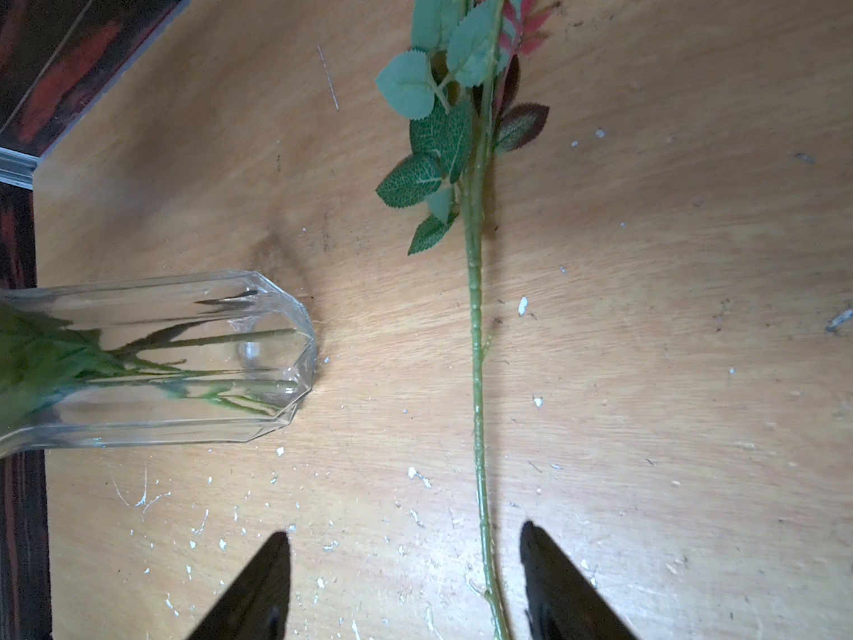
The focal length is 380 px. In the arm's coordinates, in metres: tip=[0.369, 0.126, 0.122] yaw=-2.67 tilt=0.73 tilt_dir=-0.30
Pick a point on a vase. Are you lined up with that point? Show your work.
Vase: pixel (178, 359)
Spot straight below the gripper: (519, 448)
Gap right in the picture ≈ -0.156 m
Gap up in the picture ≈ 0.039 m
Picture right, in the arm's axes = (cos(yaw), sin(yaw)) = (cos(-2.67), sin(-2.67)) = (-0.891, -0.454)
Picture up, in the arm's axes = (-sin(yaw), cos(yaw)) = (0.454, -0.891)
Move = gap right × picture right + gap up × picture up = -0.156 × (-0.891, -0.454) + 0.039 × (0.454, -0.891) = (0.157, 0.036) m
Target = tip + move = (0.369, 0.126) + (0.157, 0.036) = (0.526, 0.162) m
Distance to move = √(0.157² + 0.036²) = 0.161 m
Lined up (within 0.02 m)? 0.161 ≥ 0.02, so no
